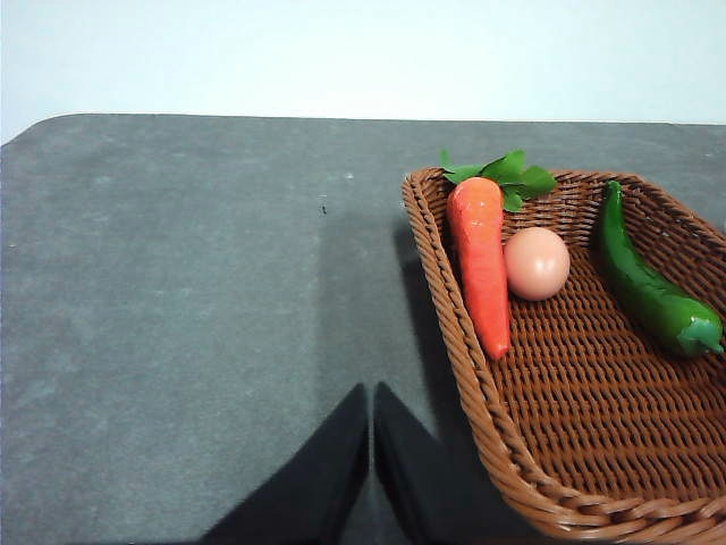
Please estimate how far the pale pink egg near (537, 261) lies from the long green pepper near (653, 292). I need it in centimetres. ~7.0 cm
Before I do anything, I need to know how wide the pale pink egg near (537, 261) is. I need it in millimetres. ~41 mm
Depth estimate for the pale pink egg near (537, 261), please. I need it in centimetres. ~32.6 cm
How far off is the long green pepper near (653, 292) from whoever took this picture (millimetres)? ~312 mm
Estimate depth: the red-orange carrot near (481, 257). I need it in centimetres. ~32.5 cm
